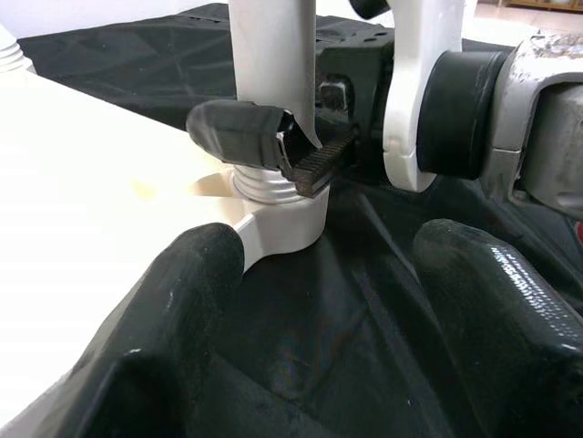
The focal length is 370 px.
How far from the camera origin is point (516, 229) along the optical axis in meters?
0.20

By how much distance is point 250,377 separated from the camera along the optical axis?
0.14 meters

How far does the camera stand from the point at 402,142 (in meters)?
0.12

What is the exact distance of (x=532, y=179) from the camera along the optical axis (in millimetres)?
110

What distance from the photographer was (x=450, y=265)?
0.08 metres

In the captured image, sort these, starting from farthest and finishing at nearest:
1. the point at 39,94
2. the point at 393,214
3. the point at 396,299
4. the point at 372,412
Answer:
the point at 39,94
the point at 393,214
the point at 396,299
the point at 372,412

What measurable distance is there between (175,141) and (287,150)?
108mm

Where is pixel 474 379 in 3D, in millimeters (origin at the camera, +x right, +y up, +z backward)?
(35, -31, -71)

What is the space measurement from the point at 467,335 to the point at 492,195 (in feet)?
0.21

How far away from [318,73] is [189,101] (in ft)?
0.68

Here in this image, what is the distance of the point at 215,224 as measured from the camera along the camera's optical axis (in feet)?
0.32

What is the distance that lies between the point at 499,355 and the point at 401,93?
0.08 metres

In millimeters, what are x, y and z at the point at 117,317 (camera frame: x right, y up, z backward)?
(-30, -16, -62)

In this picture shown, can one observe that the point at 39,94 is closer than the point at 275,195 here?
No

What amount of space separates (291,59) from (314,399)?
127 millimetres

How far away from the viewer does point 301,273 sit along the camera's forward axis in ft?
0.60

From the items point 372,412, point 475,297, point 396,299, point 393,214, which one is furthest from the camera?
point 393,214

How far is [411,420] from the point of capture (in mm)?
129

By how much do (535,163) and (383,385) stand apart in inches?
3.64

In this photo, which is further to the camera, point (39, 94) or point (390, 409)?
point (39, 94)

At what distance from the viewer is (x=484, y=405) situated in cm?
6.8

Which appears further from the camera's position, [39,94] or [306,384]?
[39,94]

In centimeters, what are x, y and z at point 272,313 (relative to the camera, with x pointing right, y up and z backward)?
(-1.0, -4.3, -16.6)
